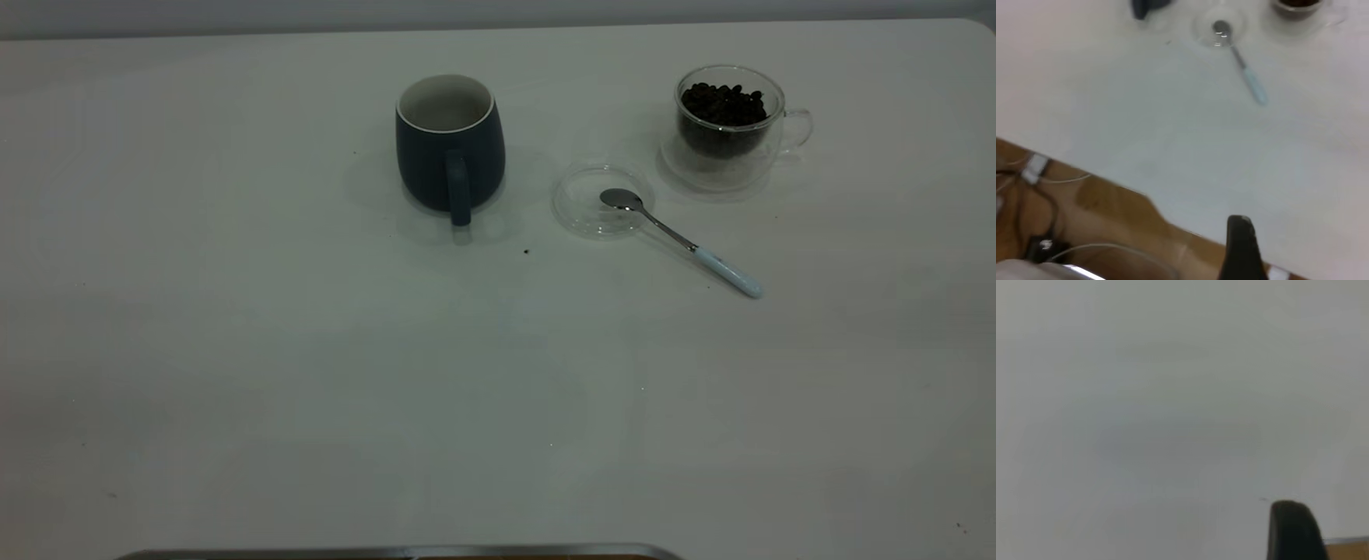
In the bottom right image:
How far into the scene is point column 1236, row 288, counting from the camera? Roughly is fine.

Around 53 centimetres.

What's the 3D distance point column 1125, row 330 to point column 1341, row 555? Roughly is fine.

Just about 99 centimetres.

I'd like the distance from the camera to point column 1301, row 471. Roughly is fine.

Approximately 45 centimetres.

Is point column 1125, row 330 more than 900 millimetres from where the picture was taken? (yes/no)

No

